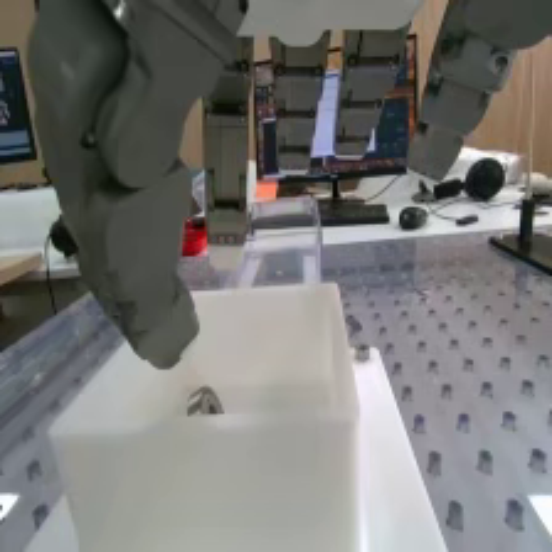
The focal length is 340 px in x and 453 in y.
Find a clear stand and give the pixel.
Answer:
(282, 235)

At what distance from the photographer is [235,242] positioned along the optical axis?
0.479ft

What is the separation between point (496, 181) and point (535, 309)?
873 mm

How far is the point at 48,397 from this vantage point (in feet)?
0.79

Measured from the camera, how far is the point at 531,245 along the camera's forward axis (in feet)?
1.34

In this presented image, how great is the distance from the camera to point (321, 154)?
1.10m

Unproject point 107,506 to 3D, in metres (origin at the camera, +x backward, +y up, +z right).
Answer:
(-0.122, -0.064, -0.063)

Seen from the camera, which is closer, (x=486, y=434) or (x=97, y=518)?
(x=97, y=518)

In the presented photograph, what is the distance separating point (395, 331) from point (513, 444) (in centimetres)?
11.6

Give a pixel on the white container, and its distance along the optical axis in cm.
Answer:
(210, 481), 11.7 cm

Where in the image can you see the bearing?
(205, 400)

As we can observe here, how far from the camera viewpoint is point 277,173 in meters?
1.13

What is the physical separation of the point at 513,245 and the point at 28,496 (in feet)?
1.62

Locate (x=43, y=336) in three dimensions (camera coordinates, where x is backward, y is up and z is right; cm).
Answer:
(-33.5, -4.7, -23.7)

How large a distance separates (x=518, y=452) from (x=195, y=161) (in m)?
2.67

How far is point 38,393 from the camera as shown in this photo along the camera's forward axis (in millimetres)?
249

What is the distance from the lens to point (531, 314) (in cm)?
27.9

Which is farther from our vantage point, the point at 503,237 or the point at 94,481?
the point at 503,237

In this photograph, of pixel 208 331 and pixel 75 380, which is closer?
pixel 208 331

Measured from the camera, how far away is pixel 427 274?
37.6 cm
